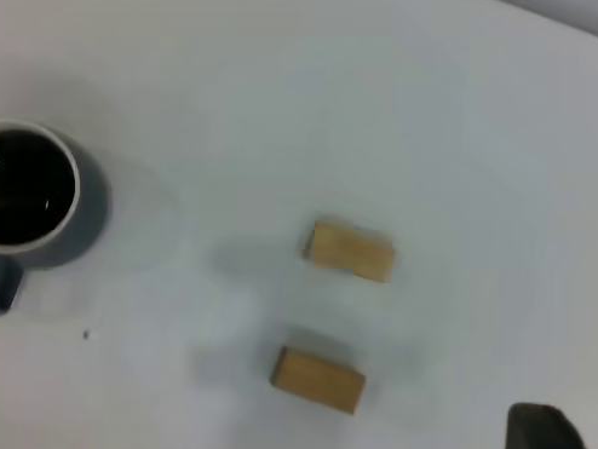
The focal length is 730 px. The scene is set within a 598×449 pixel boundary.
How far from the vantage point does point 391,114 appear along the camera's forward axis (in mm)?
568

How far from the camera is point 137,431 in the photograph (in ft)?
1.68

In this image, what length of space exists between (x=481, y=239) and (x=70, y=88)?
323 mm

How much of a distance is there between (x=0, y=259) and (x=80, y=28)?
183 millimetres

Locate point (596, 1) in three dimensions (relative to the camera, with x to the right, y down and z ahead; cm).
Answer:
(23.4, -17.5, 59.1)

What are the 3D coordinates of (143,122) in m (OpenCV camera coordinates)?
(-0.112, -0.073, 0.539)

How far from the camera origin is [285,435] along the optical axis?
1.733 ft

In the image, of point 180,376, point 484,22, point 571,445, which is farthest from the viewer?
point 484,22

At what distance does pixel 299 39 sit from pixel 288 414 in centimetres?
28.0

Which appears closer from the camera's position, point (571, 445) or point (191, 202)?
point (571, 445)

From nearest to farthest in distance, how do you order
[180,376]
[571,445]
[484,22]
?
1. [571,445]
2. [180,376]
3. [484,22]

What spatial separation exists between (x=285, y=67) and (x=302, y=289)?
0.17m

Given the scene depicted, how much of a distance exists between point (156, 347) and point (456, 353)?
0.733ft

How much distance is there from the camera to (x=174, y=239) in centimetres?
53.3

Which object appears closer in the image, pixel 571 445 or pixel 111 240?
pixel 571 445

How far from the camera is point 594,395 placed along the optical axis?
567mm

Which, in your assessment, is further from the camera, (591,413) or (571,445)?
(591,413)

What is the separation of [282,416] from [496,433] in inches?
6.46

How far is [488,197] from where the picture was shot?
1.879 ft

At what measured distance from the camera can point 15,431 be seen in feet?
1.65

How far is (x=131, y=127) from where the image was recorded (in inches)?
21.15

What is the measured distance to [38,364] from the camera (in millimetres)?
509

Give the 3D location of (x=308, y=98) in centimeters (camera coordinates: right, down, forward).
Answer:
(0.7, -9.5, 56.0)
